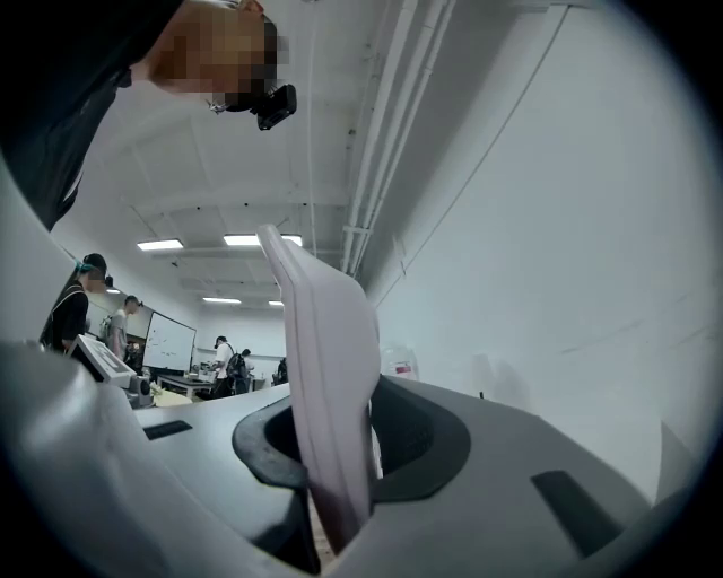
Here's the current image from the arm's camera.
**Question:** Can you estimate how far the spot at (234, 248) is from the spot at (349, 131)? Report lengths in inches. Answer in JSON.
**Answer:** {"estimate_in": 121.3}

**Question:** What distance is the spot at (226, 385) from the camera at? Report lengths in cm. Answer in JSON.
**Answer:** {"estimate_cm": 205.9}

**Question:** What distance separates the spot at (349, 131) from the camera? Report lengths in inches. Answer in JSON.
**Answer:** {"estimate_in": 72.2}

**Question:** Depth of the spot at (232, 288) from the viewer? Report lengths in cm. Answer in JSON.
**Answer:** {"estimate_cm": 415.3}

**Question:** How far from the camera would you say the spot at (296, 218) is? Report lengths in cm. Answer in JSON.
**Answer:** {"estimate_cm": 285.9}

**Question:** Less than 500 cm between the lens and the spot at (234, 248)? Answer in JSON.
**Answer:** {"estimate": true}

